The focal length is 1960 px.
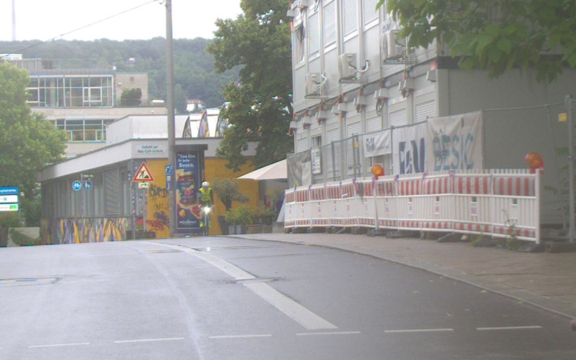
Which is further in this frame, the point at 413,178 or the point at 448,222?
the point at 413,178

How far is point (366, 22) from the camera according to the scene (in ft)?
136

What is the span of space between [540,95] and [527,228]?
5.75 m

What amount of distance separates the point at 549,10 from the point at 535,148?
219 inches

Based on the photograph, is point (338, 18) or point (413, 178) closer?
point (413, 178)

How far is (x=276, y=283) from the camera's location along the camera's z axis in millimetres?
21898

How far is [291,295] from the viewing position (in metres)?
20.2

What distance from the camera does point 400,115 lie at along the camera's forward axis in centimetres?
3746

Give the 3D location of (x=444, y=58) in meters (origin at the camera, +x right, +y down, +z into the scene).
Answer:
(2.67, -2.06, 33.55)

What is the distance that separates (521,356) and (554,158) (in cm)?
1338

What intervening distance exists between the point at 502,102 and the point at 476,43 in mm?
4792

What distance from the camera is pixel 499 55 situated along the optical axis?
2763 centimetres

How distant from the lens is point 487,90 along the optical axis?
32.8 m

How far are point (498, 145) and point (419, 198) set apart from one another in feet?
17.4

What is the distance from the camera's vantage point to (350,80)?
144ft

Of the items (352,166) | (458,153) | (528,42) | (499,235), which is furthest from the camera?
(352,166)

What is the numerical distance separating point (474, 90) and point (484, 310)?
52.5ft

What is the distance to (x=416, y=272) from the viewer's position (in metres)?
23.4

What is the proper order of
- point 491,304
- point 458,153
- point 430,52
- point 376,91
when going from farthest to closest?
point 376,91 → point 430,52 → point 458,153 → point 491,304

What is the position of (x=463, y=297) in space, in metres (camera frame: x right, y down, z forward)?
(1.70, 1.13, 19.03)

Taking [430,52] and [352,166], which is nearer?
[430,52]

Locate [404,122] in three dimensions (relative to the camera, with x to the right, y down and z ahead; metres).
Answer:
(2.22, -1.08, 37.33)

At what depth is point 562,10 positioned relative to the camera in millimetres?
27560
